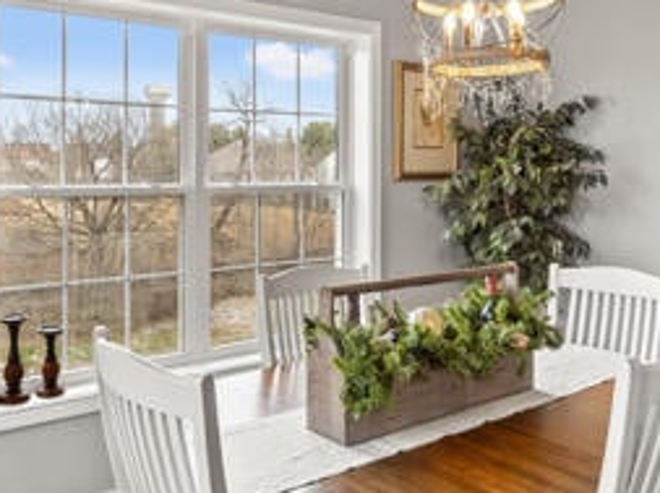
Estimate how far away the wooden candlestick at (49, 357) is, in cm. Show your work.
Edges: (50, 325), (50, 399)
Physical size ~ 28.6 cm
Apparent size = 399 - 325 = 74 px
Focal length ~ 720 px
Depth = focal length * physical size / apparent size = 720 * 28.6 / 74 = 278.3 cm
